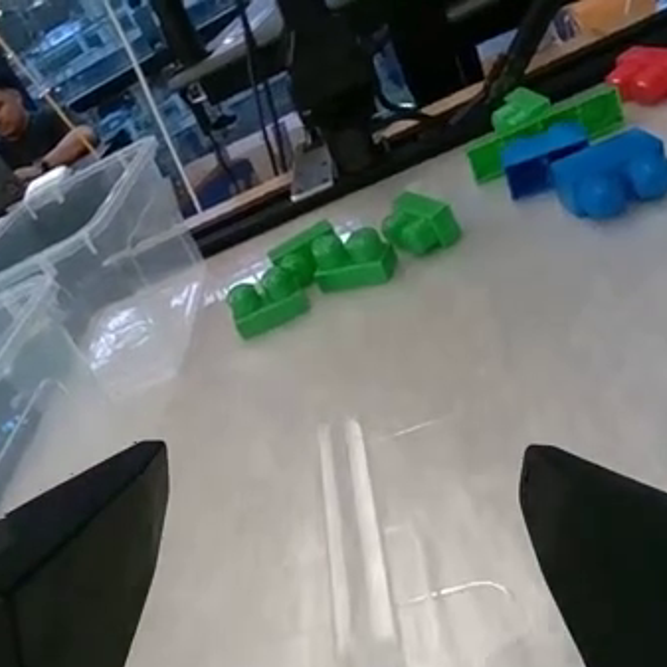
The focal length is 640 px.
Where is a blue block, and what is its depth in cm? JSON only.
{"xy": [533, 151], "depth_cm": 49.4}
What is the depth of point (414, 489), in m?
0.333
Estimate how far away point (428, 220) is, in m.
0.497
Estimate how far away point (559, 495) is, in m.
0.092
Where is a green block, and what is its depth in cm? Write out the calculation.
Position in the image: (357, 264)
Endpoints: (317, 266), (395, 252)
Apparent size = √((395 - 317)² + (266 - 252)²) = 79 px
Real size ≈ 6.5 cm
Depth = focal length × real size / apparent size = 640 × 6.5 / 79 = 52.7 cm
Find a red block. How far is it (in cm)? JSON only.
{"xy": [652, 76], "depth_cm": 51.2}
